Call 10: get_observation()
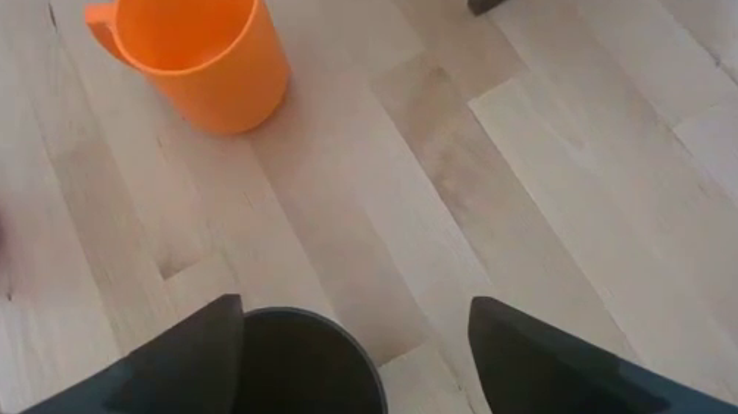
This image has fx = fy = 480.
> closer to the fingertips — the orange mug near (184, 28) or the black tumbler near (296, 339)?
the black tumbler
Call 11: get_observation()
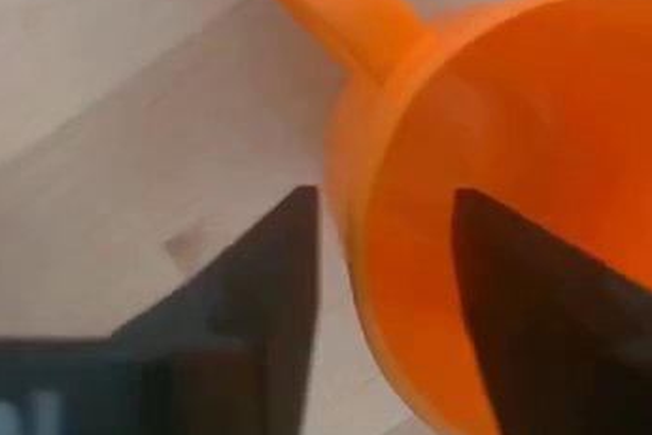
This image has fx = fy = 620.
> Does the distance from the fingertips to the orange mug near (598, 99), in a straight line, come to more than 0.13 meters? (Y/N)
N
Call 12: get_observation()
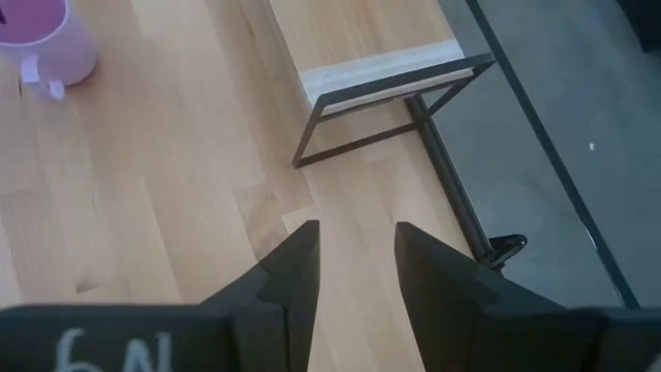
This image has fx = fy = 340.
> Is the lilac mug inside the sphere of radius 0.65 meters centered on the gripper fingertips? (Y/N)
Y
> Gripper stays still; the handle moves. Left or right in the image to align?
right
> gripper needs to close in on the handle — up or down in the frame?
up
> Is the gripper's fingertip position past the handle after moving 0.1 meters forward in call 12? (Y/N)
N
